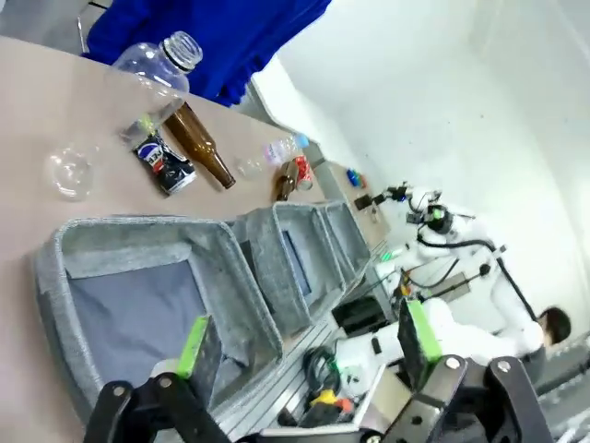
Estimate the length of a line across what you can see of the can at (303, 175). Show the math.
Real size: about 11.7 cm
Edge pixels: (302, 155), (305, 190)
Size in pixels = sqrt((305 - 302)^2 + (190 - 155)^2) = 35 px
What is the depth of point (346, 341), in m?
1.058
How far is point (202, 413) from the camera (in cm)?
8.0
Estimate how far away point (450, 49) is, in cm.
318.9
